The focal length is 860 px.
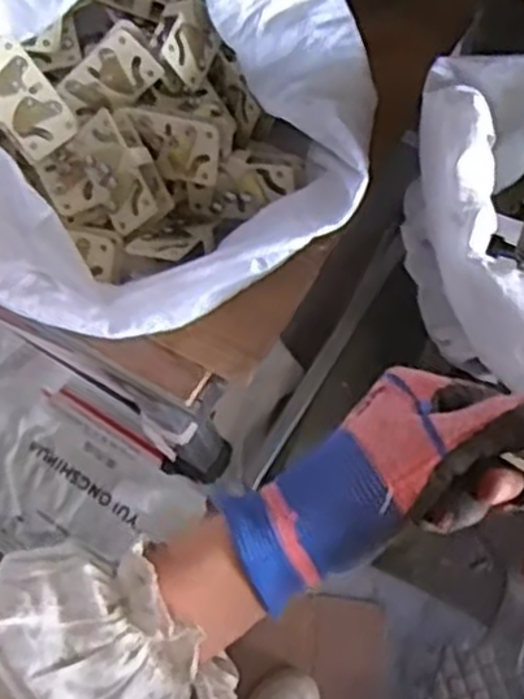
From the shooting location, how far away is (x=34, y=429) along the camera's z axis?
58.39 inches

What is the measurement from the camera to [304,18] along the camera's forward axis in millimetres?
553

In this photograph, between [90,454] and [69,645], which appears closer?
[69,645]

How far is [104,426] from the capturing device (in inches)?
53.98

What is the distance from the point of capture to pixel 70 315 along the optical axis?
531 mm

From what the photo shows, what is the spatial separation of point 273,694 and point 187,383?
33.61 inches

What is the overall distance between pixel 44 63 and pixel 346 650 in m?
1.035

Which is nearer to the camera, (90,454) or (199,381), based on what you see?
(199,381)

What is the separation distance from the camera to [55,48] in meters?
0.597

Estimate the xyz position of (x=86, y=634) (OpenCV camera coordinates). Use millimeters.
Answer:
(-72, 116, 360)

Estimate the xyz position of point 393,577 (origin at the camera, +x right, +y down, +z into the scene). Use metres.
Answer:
(0.204, 0.352, 1.361)

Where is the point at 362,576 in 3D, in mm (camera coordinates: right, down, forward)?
(157, 353, 1371)

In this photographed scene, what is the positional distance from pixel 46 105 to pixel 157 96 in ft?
0.254

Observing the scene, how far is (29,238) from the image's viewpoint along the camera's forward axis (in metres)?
0.515

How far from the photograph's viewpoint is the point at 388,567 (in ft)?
4.490

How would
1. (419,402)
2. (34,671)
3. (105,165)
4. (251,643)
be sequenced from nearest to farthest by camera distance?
(34,671)
(419,402)
(105,165)
(251,643)

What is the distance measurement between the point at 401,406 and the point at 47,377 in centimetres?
104.0

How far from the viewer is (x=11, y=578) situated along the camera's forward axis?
1.210 feet

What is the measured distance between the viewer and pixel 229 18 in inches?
21.58

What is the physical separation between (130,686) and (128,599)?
3.3 cm

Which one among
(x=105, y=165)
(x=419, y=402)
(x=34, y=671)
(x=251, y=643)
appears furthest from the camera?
(x=251, y=643)

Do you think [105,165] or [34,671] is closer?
[34,671]

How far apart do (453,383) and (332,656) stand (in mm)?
1052
